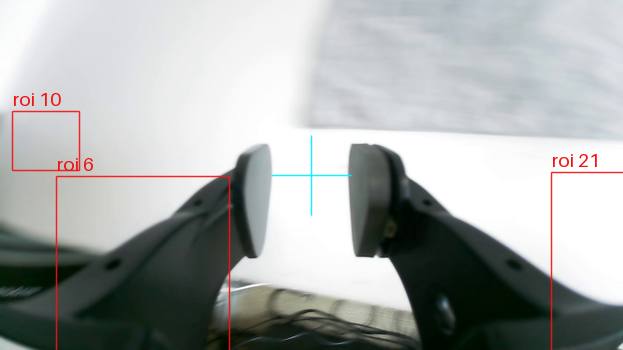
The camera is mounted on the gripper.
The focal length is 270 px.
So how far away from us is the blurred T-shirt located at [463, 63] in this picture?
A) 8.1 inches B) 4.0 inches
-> A
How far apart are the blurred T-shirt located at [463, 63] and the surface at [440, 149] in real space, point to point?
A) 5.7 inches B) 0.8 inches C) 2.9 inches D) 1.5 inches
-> C
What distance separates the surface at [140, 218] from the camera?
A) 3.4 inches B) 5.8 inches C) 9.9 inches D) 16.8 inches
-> C
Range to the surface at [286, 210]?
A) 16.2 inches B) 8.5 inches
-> B
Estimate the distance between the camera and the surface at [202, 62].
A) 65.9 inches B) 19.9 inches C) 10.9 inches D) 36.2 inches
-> C
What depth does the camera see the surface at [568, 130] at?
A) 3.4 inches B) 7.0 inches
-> B
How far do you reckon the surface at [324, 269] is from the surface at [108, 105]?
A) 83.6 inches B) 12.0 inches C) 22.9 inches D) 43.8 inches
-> B
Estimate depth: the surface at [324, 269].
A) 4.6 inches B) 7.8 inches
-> B
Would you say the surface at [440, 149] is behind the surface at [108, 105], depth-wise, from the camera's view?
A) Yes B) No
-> B
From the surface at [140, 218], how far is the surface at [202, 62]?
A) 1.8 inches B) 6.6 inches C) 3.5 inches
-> B
